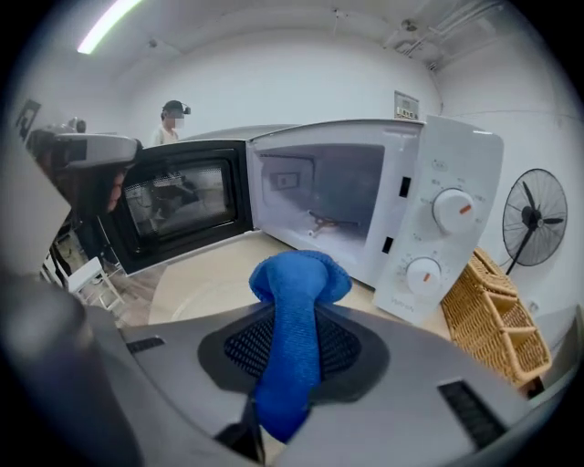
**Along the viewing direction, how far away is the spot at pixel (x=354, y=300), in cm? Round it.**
About 21 centimetres.

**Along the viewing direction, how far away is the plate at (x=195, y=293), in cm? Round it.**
About 20 centimetres.

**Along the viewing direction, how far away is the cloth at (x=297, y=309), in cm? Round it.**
About 9 centimetres.

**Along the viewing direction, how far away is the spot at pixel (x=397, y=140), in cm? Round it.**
About 12 centimetres.

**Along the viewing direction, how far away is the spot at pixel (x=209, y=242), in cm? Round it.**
About 31 centimetres.

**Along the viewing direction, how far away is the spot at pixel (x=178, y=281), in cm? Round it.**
About 22 centimetres.

